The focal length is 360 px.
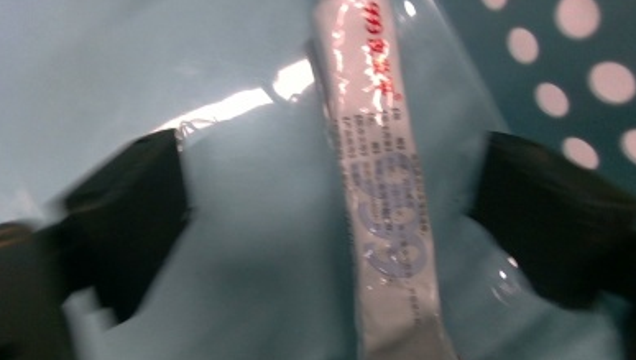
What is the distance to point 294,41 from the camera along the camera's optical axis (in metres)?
0.105

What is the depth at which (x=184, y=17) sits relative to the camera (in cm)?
10.3

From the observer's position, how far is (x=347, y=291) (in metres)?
0.106

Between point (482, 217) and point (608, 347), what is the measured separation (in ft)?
0.221

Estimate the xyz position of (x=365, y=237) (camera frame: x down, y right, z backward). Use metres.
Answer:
(0.014, 0.012, -0.089)

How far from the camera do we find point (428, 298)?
0.090m

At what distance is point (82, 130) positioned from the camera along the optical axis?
0.103 meters

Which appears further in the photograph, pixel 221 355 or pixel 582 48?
pixel 221 355

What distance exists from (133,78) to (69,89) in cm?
2.0

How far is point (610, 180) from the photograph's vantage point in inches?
3.26

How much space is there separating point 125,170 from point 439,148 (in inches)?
3.29

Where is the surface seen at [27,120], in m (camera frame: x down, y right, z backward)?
(-0.018, -0.087, -0.103)

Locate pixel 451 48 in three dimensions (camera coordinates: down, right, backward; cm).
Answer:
(-3.9, 3.9, -10.6)

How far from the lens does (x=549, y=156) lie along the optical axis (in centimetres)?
7.4

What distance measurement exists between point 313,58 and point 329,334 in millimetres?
82

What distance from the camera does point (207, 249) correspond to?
0.104 metres

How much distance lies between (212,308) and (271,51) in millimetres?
78

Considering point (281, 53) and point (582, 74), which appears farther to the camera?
point (281, 53)

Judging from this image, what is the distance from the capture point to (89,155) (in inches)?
4.08

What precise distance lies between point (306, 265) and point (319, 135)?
3.9 centimetres

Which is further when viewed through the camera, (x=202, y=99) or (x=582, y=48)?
(x=202, y=99)
